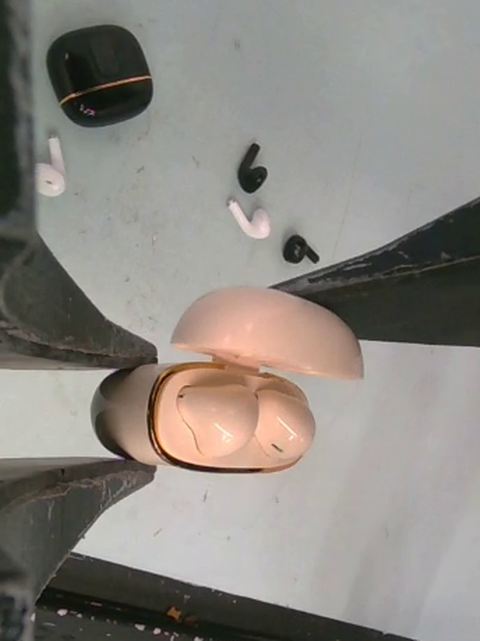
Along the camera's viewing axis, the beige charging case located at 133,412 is 117 mm out.
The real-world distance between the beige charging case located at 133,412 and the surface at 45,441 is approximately 231 mm.
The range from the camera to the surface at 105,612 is 340 mm.
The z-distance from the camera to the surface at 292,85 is 420 mm.
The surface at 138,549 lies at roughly 353 mm from the camera.
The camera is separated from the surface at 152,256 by 363 mm.
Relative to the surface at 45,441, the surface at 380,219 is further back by 140 mm.
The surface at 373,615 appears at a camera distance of 465 mm.
